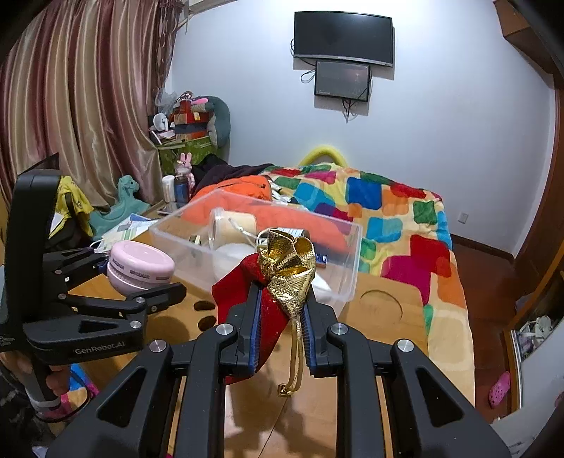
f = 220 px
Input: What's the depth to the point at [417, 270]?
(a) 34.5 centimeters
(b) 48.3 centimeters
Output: b
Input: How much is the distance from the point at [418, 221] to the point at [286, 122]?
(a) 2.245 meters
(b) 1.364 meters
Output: b
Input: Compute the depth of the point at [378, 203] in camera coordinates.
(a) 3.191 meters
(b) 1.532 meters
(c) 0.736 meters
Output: c
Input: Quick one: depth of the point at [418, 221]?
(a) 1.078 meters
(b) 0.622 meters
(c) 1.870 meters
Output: b
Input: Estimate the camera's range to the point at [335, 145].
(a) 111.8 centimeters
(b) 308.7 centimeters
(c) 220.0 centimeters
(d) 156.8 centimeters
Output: d
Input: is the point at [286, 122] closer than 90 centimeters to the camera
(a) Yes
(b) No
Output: b
